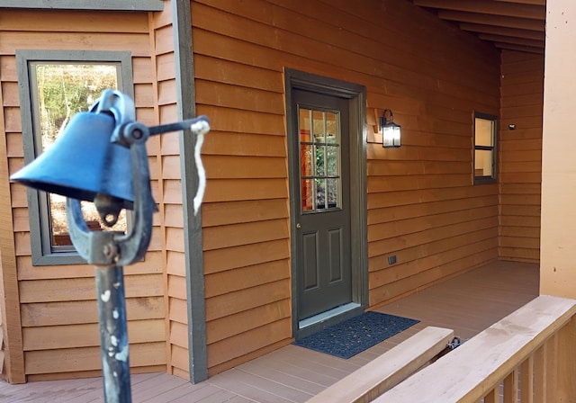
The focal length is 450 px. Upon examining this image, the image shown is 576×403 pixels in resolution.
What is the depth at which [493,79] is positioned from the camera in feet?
21.1

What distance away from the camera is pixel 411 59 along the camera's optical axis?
4.76m

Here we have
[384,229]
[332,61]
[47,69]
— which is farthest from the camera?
[384,229]

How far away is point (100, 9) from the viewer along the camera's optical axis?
105 inches

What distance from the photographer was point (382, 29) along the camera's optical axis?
4328mm

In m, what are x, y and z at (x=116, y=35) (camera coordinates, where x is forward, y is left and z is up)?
(2.76, 1.06, 1.03)

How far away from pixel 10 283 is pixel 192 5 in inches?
80.7

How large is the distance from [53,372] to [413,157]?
12.4ft

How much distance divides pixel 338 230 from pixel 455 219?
7.48 feet

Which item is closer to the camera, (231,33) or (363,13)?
(231,33)

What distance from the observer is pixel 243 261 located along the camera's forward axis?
3039 mm

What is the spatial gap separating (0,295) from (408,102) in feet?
13.0

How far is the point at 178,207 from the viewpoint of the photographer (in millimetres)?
2750

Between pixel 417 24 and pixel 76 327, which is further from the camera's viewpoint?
pixel 417 24

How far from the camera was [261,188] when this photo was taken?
315cm

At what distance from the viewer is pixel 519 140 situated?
254 inches

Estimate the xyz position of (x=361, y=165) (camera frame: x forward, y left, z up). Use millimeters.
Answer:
(4062, -668, 332)

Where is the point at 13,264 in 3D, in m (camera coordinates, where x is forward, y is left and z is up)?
(2.77, 1.71, -0.39)

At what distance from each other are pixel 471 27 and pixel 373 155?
2582 mm

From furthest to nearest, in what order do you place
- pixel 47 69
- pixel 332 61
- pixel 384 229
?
pixel 384 229 → pixel 332 61 → pixel 47 69

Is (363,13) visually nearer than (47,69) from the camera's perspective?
No

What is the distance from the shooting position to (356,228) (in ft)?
13.4

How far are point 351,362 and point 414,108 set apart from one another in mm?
2878
